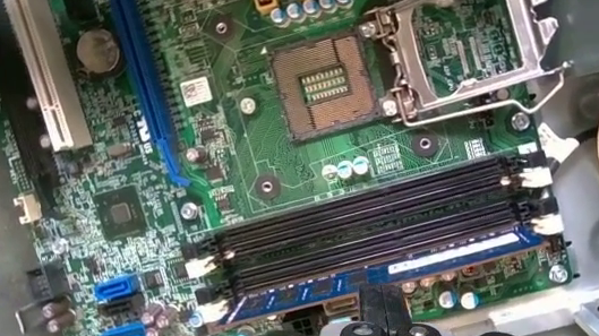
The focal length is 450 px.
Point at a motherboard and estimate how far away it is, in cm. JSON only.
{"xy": [262, 104], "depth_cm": 20.5}
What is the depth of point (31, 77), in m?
0.200
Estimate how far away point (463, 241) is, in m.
0.195
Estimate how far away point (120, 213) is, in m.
0.212
